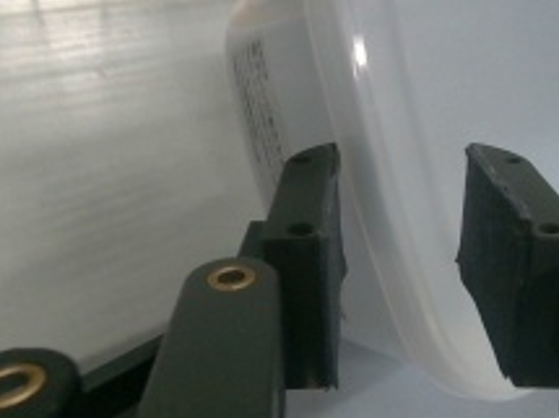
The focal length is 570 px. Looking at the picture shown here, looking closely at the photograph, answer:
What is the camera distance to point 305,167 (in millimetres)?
103

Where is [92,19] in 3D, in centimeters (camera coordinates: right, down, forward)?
(-7.3, -7.6, 23.7)

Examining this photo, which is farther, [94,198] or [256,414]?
[94,198]

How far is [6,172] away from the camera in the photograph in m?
0.177

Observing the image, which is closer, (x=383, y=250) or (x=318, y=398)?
(x=383, y=250)

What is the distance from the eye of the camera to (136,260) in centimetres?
16.3

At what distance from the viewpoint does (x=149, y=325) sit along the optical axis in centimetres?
15.0

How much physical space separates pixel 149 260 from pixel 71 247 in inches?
0.80

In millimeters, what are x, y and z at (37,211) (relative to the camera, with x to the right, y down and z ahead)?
(-66, 1, 169)

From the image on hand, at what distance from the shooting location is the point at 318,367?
8.2 cm

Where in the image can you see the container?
(490, 63)

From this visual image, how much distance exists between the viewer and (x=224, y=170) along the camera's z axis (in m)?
0.195

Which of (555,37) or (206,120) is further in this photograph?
(206,120)

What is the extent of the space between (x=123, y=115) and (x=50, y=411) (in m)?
0.157

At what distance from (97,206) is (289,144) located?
6.3cm

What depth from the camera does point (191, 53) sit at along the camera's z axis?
0.234 meters

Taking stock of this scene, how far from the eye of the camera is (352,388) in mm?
160
